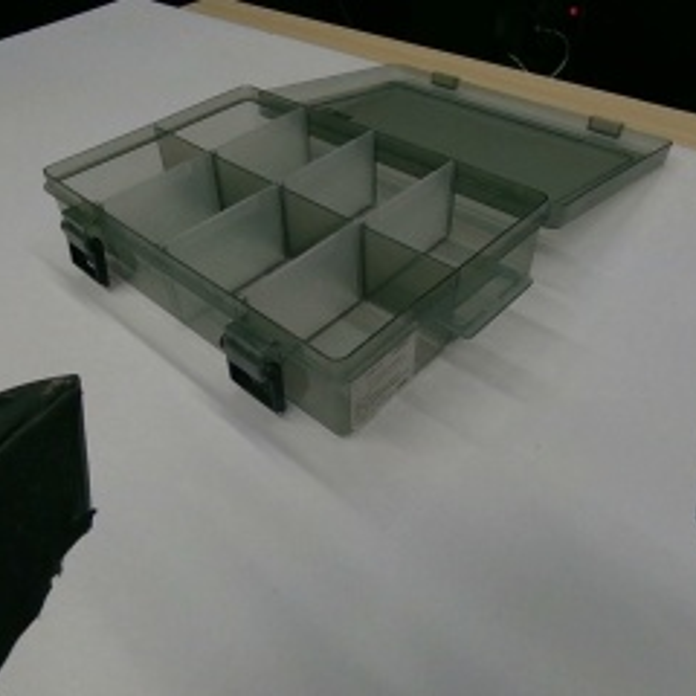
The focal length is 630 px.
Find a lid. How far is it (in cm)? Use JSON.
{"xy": [572, 155], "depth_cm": 35.5}
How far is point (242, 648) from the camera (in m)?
0.177
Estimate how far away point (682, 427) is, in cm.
22.1
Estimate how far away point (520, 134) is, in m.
0.375
